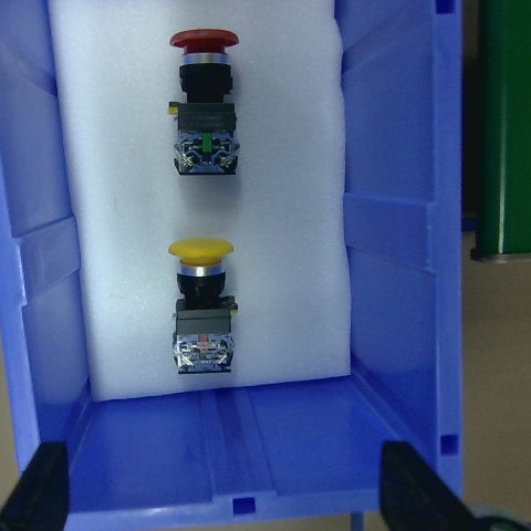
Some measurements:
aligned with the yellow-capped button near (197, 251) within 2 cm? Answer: No
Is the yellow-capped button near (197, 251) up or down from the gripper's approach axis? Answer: Up
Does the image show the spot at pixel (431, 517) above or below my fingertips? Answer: Below
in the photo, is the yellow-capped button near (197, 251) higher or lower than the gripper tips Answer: Higher
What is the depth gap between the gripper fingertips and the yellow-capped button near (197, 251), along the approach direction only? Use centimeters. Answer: 13.6 cm
